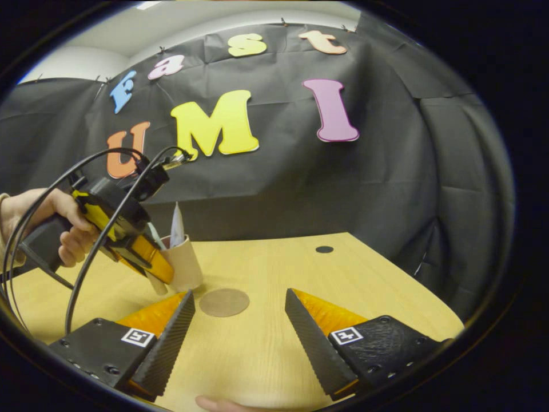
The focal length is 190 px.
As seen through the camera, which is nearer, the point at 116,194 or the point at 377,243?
the point at 116,194

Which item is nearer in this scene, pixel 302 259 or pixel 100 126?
pixel 302 259

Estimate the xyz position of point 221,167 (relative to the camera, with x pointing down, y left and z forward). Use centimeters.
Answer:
(-15.6, 18.5, 62.2)

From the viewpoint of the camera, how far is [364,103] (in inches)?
21.00

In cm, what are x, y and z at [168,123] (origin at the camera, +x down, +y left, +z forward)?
(-41.3, 43.6, 61.6)

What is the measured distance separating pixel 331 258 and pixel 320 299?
36.6 centimetres

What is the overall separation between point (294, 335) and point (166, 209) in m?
0.665

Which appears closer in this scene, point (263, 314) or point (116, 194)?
point (116, 194)

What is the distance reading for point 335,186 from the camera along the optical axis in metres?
0.609

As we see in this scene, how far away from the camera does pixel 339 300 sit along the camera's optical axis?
0.275m

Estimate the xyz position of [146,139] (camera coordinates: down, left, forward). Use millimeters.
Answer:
(-357, 563, 626)

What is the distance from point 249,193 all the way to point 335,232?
35.5cm

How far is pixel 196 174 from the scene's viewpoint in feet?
2.047

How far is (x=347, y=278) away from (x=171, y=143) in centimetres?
79.5

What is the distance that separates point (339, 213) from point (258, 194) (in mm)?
301

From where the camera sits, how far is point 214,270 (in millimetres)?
422

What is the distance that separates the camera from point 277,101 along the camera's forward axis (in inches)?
22.96

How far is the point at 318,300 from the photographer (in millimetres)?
117

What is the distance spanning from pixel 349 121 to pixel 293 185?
343 mm

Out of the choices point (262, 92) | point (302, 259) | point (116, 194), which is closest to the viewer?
point (116, 194)

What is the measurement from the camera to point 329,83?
0.527 m

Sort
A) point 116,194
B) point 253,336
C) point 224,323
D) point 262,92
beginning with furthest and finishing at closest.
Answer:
point 262,92, point 224,323, point 253,336, point 116,194

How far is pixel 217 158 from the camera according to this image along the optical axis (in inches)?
24.44
